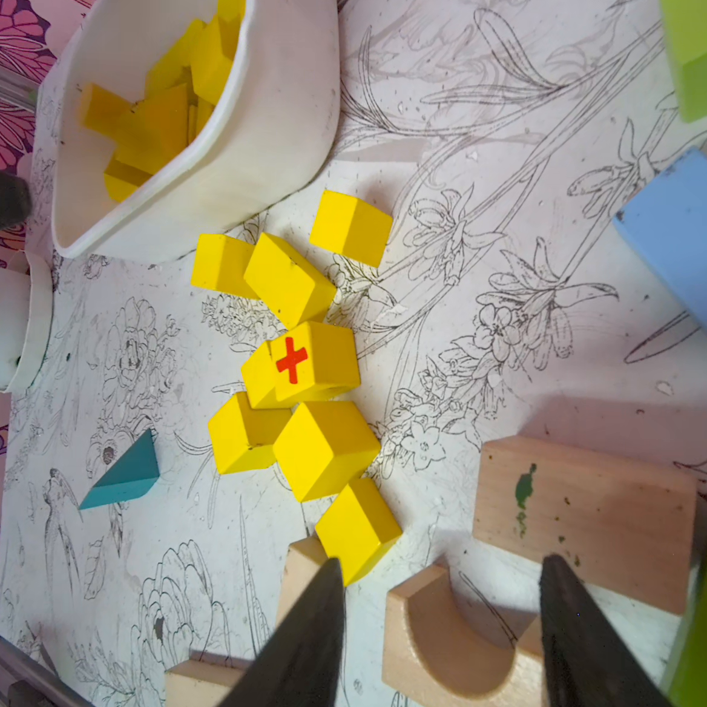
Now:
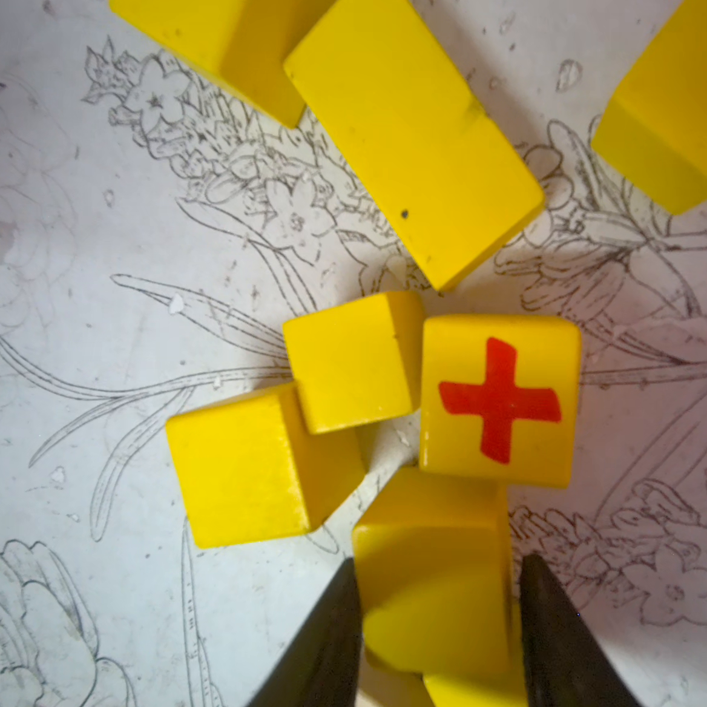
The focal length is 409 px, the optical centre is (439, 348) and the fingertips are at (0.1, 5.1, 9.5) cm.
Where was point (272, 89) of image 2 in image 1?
[242, 288]
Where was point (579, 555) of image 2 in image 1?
[383, 444]
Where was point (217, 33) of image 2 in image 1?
[216, 276]
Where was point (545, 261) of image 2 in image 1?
[342, 308]
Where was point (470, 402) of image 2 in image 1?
[284, 364]
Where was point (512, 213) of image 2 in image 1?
[307, 293]
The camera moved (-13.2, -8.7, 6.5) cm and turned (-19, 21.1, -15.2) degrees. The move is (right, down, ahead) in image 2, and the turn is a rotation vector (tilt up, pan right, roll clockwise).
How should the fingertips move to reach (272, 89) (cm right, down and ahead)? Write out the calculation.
In image 1: (242, 288)
Lens distortion: small
With the camera's turn undone = (242, 288) rotated by (19, -21.1, 15.2) degrees = (4, -21)
Disparity in x = 4 - 272 = -268 px
Pixels from centre = 4 - 439 = -435 px
Depth = (focal length * move right - pixels from centre * move ahead) / disparity = (409 * (-13.2) - (-435) * 6.5) / (-268) = (-5398.8 - (-2827.5)) / (-268) = -2571.3 / (-268) = 9.6 cm
Right of the camera ~ -3.9 cm
Down from the camera ~ -5.7 cm
Offset = (right, down, depth) - fingertips = (-3.9, -5.7, 9.6) - (0.1, 5.1, 9.5) = (-4.0, -10.8, 0.1) cm
Between the fingers? no
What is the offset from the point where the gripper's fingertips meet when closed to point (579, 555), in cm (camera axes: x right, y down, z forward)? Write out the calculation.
In image 1: (383, 444)
Lens distortion: small
With the camera's turn undone = (383, 444) rotated by (19, -21.1, 15.2) degrees = (208, 268)
Disparity in x = 208 - 579 = -371 px
Pixels from centre = 208 - 439 = -231 px
Depth = (focal length * move right - pixels from centre * move ahead) / disparity = (409 * (-13.2) - (-231) * 6.5) / (-371) = (-5398.8 - (-1501.5)) / (-371) = -3897.3 / (-371) = 10.5 cm
Right of the camera ~ 3.6 cm
Down from the camera ~ 5.0 cm
Offset = (right, down, depth) - fingertips = (3.6, 5.0, 10.5) - (0.1, 5.1, 9.5) = (3.5, -0.1, 1.0) cm
Between the fingers? maybe
